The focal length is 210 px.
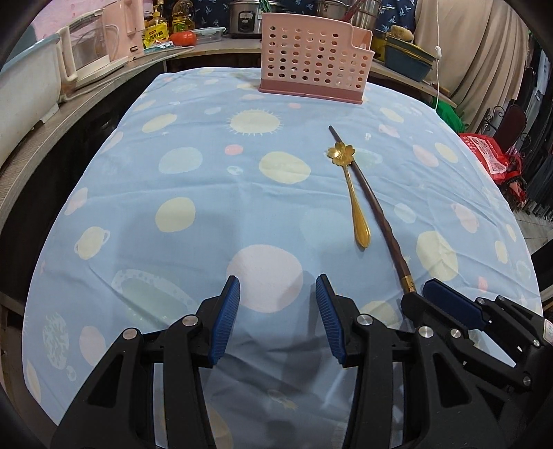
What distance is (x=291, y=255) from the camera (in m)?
0.143

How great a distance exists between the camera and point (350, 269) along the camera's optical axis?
5.47 inches

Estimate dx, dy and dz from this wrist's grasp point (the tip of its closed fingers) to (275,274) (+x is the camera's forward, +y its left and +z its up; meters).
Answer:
(0.003, 0.001, 0.002)

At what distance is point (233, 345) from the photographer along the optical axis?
0.348 ft

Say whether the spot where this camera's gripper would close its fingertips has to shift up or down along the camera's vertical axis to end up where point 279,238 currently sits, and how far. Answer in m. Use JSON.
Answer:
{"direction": "up", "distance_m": 0.025}

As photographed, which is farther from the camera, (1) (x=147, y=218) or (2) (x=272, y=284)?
(1) (x=147, y=218)

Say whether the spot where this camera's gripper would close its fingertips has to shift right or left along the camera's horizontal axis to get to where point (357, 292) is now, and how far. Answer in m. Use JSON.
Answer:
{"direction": "right", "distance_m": 0.054}

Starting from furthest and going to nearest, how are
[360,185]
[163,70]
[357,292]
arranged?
[163,70]
[360,185]
[357,292]

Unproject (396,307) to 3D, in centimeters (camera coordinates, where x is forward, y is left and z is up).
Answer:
(12.3, -8.3, -5.8)

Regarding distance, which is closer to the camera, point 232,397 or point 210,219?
point 232,397

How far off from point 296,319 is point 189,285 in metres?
0.071

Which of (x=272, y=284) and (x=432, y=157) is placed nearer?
(x=272, y=284)

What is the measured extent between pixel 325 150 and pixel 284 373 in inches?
8.17

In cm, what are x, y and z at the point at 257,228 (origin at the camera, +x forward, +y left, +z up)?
(15.3, 1.4, -0.3)

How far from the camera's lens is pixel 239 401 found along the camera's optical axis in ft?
0.283

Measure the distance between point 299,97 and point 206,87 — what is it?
0.176 m

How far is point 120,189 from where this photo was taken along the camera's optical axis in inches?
6.61

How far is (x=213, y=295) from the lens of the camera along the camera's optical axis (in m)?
0.123

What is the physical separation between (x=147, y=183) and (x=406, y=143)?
1.091 feet

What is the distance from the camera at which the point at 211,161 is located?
193 millimetres

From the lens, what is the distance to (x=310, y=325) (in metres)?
0.116

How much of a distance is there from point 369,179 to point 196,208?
16.2 centimetres

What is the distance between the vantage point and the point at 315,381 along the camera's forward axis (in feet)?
0.315

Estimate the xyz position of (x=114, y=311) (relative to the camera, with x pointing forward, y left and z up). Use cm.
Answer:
(10.6, 11.2, -6.0)

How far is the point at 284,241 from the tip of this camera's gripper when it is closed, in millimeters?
30

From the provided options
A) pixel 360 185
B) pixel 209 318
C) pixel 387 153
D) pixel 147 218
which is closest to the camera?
pixel 209 318

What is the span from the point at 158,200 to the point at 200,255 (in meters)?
0.069
